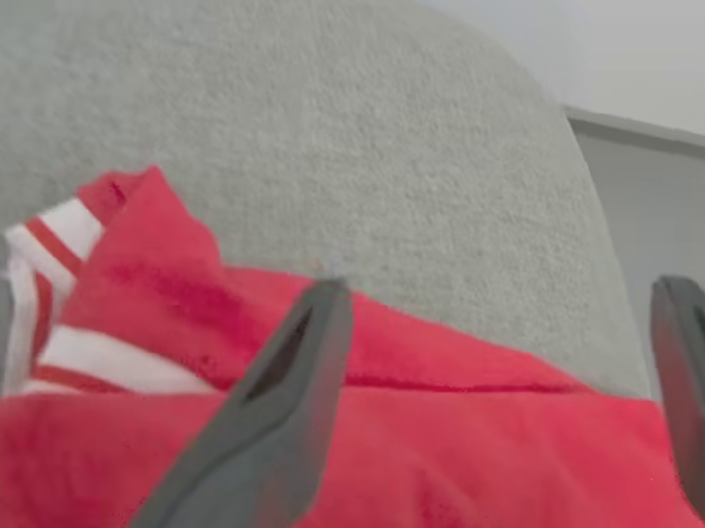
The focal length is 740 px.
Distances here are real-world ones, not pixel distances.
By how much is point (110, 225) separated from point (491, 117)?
0.597 ft

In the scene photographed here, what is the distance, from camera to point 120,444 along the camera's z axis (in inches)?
6.00

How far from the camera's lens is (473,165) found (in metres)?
0.30

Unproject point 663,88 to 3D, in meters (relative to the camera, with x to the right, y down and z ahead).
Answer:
(0.323, -0.180, 0.719)

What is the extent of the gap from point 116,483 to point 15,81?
14.4 cm

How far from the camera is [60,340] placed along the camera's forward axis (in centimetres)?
18.0

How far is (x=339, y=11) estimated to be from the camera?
318mm

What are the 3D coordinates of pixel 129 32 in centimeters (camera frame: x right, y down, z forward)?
(-7.7, -8.1, 26.5)

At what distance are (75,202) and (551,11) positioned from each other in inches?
20.19

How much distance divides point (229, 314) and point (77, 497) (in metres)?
0.06

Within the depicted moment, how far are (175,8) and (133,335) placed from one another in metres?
0.15

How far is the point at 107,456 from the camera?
0.15 metres

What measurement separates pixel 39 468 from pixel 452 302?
5.74 inches

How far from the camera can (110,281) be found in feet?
0.63

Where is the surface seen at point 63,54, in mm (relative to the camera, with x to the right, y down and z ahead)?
(-92, -68, 250)

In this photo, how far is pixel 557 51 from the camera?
656 mm

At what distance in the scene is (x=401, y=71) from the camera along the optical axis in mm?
313

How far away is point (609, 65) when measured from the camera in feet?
2.24
